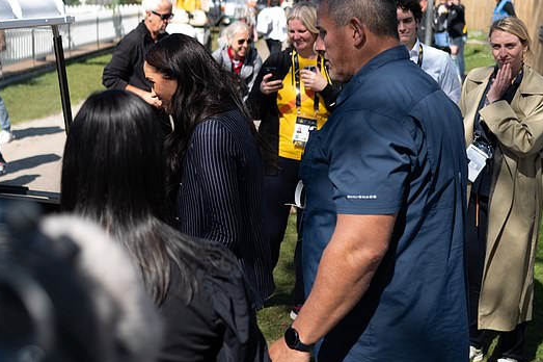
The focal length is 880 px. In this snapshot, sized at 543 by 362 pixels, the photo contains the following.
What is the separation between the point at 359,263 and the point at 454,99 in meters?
3.37

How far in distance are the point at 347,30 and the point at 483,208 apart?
2.48 m

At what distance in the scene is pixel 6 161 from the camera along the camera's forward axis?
217 inches

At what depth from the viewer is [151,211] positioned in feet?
6.61

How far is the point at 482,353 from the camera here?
5.44m

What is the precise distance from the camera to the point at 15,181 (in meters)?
5.19

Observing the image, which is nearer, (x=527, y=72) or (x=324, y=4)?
(x=324, y=4)

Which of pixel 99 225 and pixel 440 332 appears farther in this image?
pixel 440 332

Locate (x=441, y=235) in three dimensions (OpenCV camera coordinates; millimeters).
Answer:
(531, 170, 2751)

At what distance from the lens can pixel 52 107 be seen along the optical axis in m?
5.41

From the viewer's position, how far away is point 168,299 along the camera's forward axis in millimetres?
2040

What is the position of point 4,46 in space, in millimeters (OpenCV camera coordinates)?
(-1513, -762, 4967)

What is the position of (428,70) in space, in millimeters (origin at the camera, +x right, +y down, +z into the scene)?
(1013, -714, 5700)

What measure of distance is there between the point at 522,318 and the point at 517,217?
617 mm

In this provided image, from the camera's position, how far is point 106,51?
21087 mm

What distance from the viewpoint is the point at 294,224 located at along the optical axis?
8.55 metres

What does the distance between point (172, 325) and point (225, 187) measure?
4.86 feet

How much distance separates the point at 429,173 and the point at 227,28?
5726 millimetres

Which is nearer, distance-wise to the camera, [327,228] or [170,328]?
[170,328]

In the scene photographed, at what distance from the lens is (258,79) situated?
596 cm

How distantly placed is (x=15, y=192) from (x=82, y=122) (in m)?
3.24

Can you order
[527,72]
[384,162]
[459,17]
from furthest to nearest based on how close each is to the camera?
[459,17] → [527,72] → [384,162]

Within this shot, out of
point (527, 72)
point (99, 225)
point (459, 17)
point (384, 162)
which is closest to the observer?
point (99, 225)
